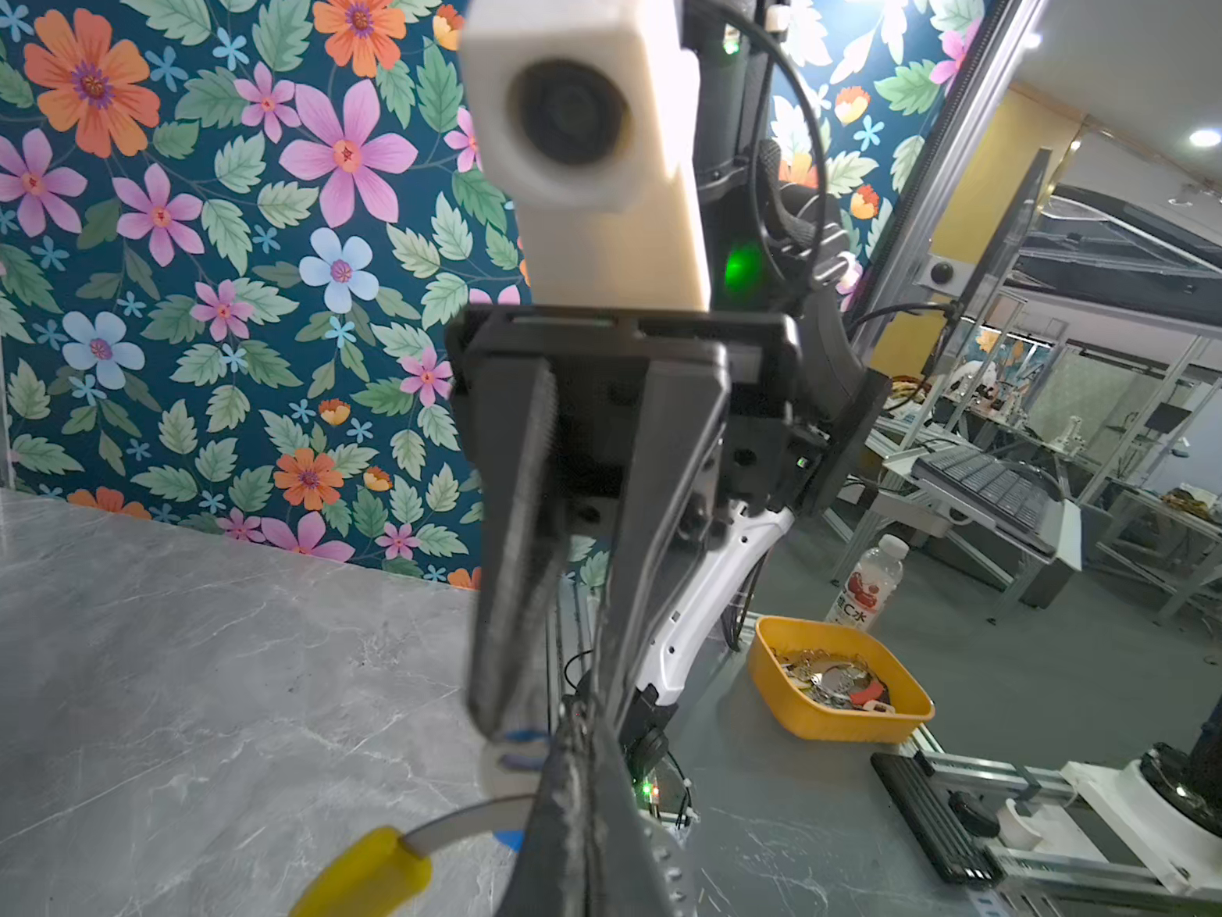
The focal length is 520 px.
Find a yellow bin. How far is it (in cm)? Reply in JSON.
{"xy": [818, 723], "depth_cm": 66.7}
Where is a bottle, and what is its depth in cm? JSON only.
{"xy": [860, 602], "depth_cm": 87.4}
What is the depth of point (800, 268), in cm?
23.3
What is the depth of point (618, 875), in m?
0.064
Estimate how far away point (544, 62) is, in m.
0.092
